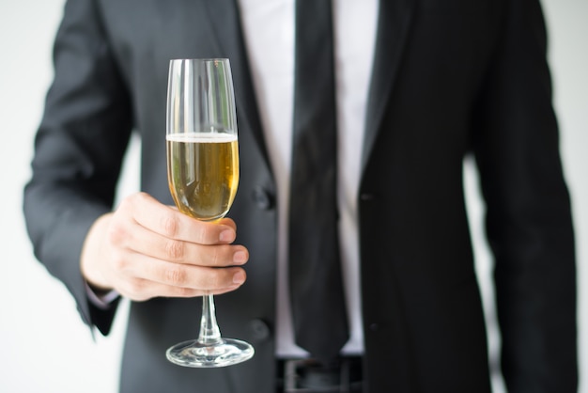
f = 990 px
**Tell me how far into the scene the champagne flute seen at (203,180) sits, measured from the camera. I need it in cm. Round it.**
Depth: 68 centimeters.

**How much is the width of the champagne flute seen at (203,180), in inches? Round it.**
That'd be about 2 inches.

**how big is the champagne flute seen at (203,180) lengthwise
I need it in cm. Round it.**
It's about 21 centimeters long.

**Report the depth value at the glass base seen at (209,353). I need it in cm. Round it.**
Roughly 72 centimeters from the viewpoint.

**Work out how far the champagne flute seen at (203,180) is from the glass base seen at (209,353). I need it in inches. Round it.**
Just about 5 inches.

